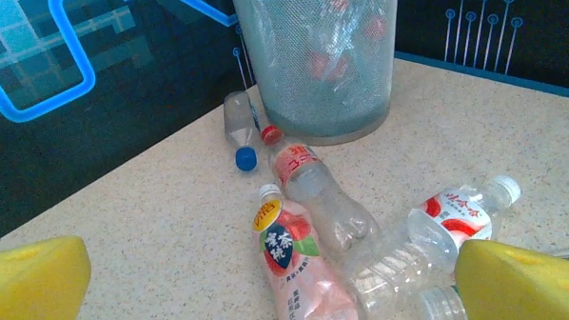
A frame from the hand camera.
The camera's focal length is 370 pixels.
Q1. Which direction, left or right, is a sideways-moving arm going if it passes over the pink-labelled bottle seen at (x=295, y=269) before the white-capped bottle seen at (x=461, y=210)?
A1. Right

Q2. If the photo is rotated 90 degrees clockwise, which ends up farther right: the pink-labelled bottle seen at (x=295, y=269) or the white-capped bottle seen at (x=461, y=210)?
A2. The white-capped bottle

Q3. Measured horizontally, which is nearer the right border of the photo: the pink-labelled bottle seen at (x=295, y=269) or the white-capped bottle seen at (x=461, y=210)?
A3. The white-capped bottle

